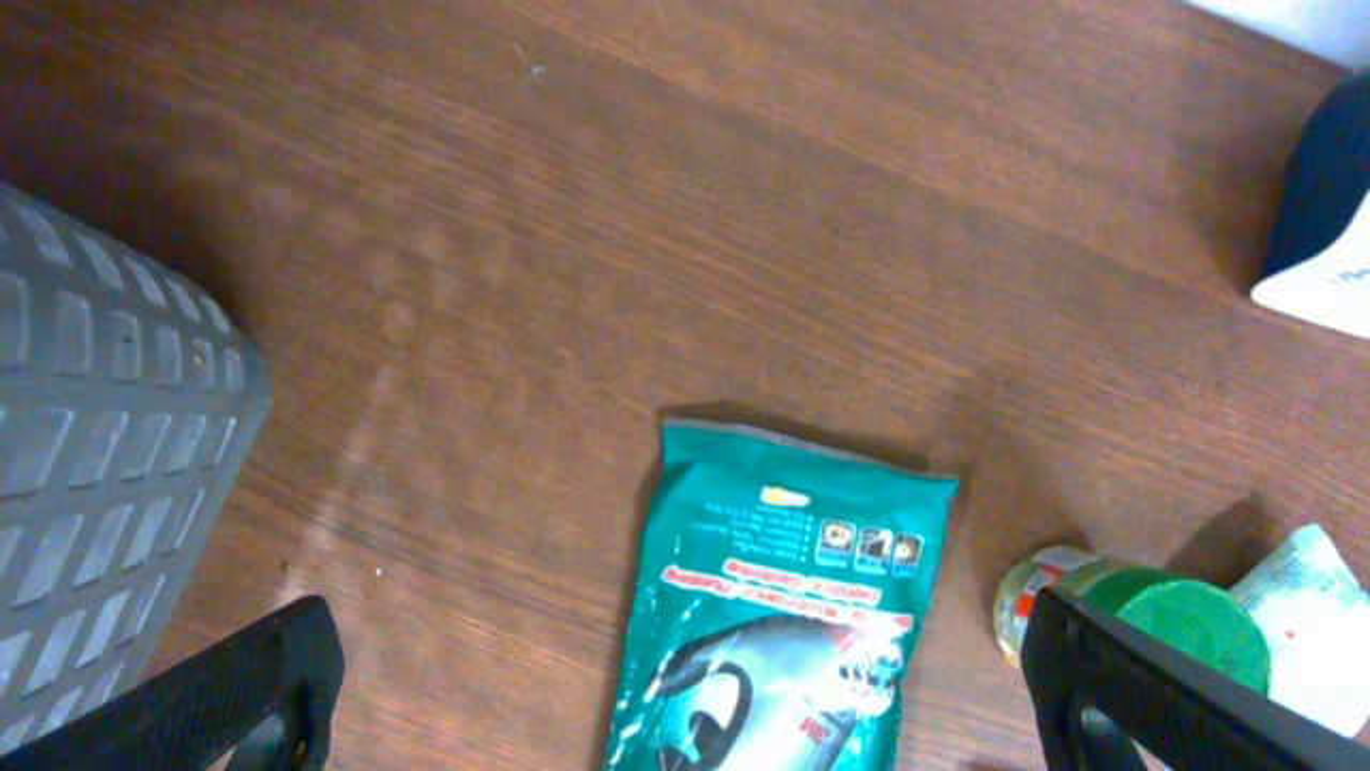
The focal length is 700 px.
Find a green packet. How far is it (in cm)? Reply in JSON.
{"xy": [797, 527], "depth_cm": 31.2}
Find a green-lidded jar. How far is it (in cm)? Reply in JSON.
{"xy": [1167, 602], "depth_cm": 25.6}
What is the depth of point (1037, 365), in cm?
35.0
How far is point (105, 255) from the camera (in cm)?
21.4
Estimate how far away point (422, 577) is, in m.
0.326
